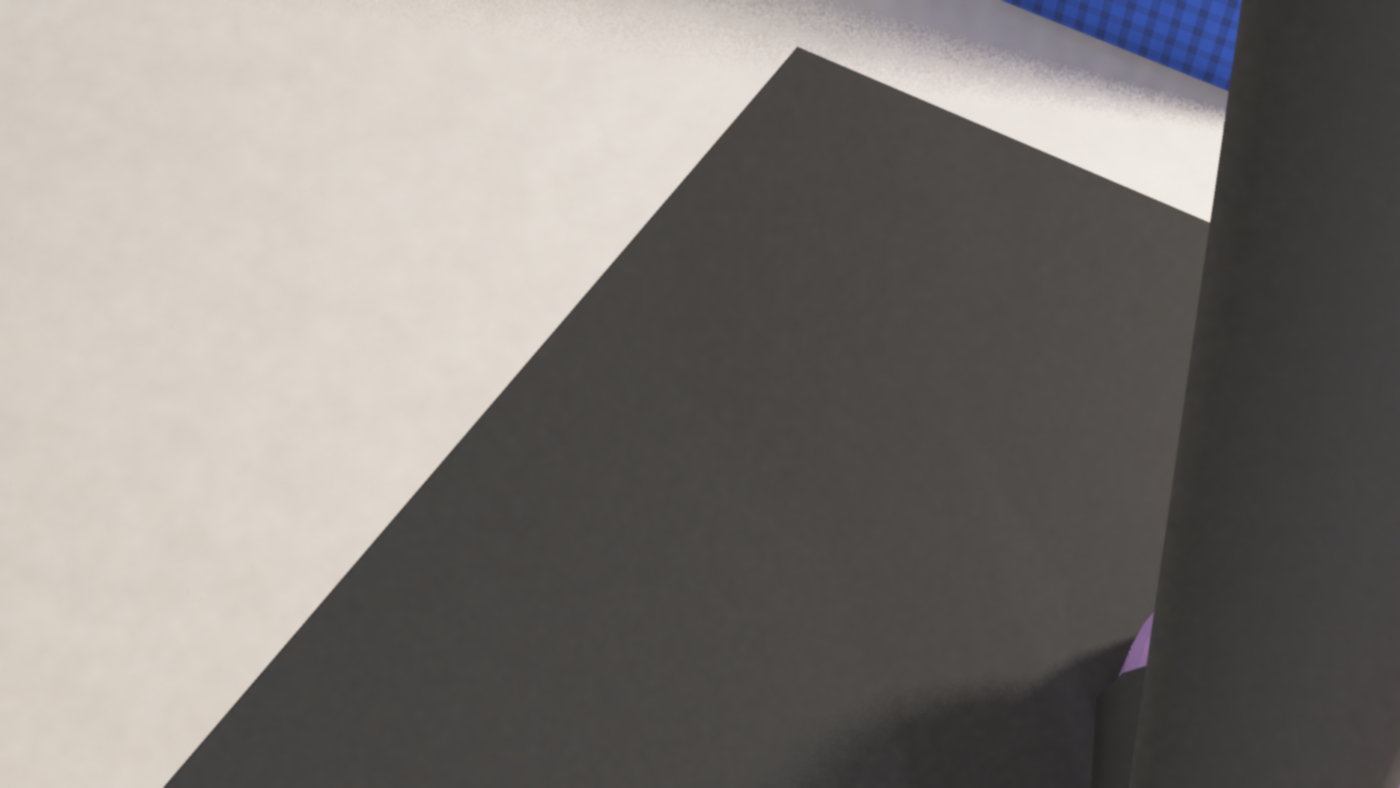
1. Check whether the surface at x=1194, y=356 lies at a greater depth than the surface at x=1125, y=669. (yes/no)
No.
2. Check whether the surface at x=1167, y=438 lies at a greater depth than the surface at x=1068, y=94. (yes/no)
No.
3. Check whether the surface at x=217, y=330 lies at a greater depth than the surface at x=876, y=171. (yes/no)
Yes.
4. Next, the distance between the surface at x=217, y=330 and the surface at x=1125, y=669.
114.3 centimeters.
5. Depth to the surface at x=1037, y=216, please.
78.9 centimeters.
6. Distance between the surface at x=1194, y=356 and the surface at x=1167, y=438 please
46.3 centimeters.
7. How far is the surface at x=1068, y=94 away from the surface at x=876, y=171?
102.3 centimeters.
